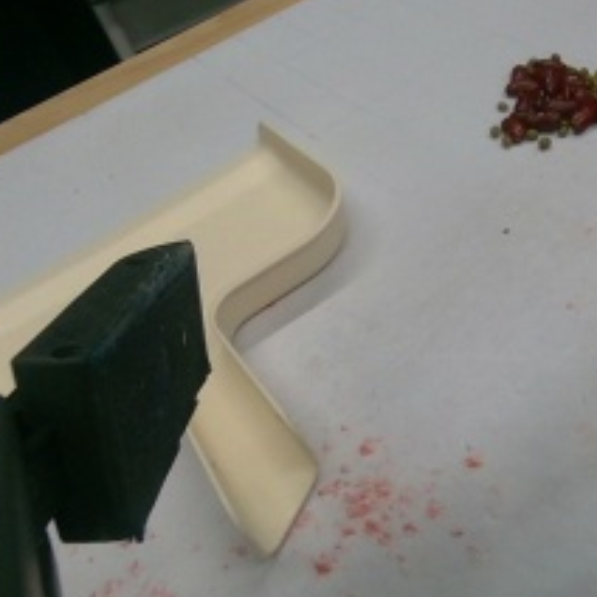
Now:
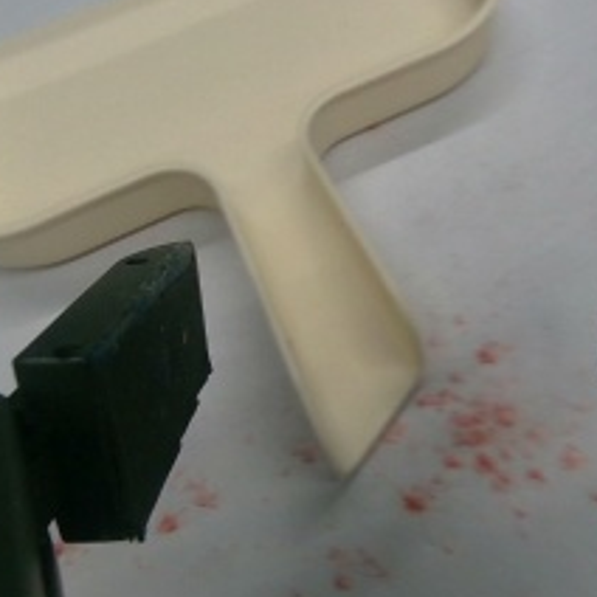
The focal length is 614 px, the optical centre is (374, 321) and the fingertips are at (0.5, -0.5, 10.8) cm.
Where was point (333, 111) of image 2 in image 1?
[236, 299]
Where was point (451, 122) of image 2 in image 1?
[327, 290]
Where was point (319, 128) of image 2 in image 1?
[226, 314]
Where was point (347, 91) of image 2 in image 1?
[244, 282]
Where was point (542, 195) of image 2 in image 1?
[395, 328]
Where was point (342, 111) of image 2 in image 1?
[243, 298]
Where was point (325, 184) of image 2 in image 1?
[233, 355]
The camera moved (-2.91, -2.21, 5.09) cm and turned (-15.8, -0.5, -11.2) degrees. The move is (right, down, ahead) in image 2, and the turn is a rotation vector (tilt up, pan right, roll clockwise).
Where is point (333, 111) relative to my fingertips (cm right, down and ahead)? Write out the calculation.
In image 1: (236, 299)
Lens distortion: small
Corrected for the turn = (236, 299) rotated by (15.8, 0.5, 11.2) degrees = (259, 96)
Parallax in x = 259 - 333 = -74 px
Pixels from centre = 259 - 374 = -115 px
Depth = (focal length * move right - pixels from centre * move ahead) / parallax = (614 * (-2.91) - (-115) * 5.09) / (-74) = (-1786.74 - (-585.35)) / (-74) = -1201.39 / (-74) = 16.2 cm
Right of the camera = (x - centre x) * depth / focal length = (333 - 374) * 16.2 / 614 = -1.1 cm
Down from the camera = (y - centre y) * depth / focal length = (111 - 321) * 16.2 / 614 = -5.5 cm
From the fingertips = (right, down, depth) - fingertips = (-1.1, -5.5, 16.2) - (0.5, -0.5, 10.8) = (-1.6, -5.0, 5.4) cm
Is that point where the fingertips would close? no
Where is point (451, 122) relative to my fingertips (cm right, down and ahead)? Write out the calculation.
In image 1: (327, 290)
Lens distortion: small
Corrected for the turn = (327, 290) rotated by (15.8, 0.5, 11.2) degrees = (354, 106)
Parallax in x = 354 - 451 = -97 px
Pixels from centre = 354 - 374 = -20 px
Depth = (focal length * move right - pixels from centre * move ahead) / parallax = (614 * (-2.91) - (-20) * 5.09) / (-97) = (-1786.74 - (-101.8)) / (-97) = -1684.94 / (-97) = 17.4 cm
Right of the camera = (x - centre x) * depth / focal length = (451 - 374) * 17.4 / 614 = 2.2 cm
Down from the camera = (y - centre y) * depth / focal length = (122 - 321) * 17.4 / 614 = -5.6 cm
From the fingertips = (right, down, depth) - fingertips = (2.2, -5.6, 17.4) - (0.5, -0.5, 10.8) = (1.7, -5.1, 6.6) cm
Is that point where the fingertips would close? no
